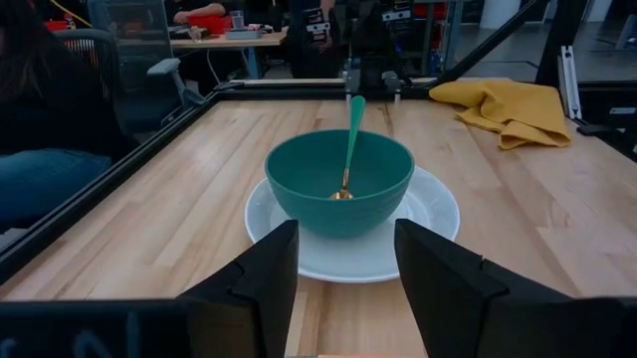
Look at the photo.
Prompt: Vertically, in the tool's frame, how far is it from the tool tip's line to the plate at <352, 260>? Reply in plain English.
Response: About 0.119 m down.

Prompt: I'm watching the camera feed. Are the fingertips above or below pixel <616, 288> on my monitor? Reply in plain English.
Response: The fingertips appear above pixel <616, 288> in the image.

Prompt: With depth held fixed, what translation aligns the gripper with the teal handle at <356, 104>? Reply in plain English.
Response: Needs 0.031 m right and 0.012 m up to point at the teal handle at <356, 104>.

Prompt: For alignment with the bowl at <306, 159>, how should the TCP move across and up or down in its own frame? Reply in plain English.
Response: The in-plane displacement from the gripper axis to the bowl at <306, 159> amounts to 0.029 m left and 0.048 m down.

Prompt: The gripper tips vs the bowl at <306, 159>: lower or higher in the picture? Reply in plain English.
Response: The gripper tips are lower in the picture.

